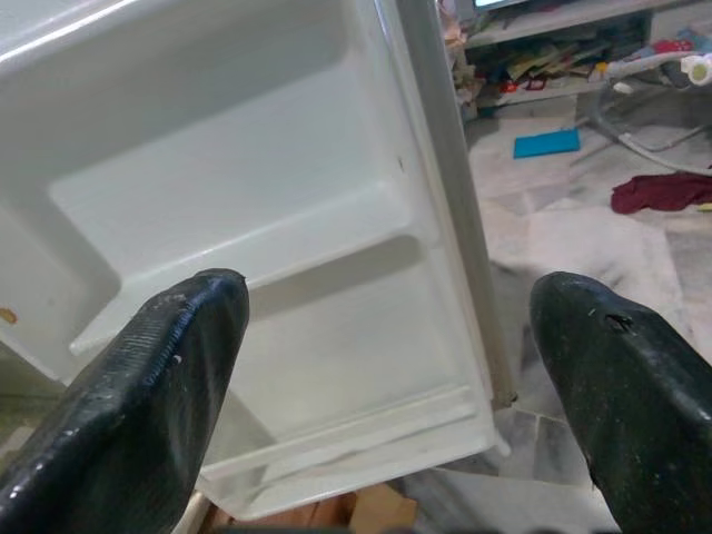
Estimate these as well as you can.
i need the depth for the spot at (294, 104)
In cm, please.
34.0cm
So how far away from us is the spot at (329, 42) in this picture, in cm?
31.1cm
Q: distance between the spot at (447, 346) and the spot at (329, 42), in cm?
31.4cm
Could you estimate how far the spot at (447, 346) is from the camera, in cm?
47.8cm
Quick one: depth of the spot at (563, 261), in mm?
1122mm
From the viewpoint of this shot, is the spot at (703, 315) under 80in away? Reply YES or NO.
YES
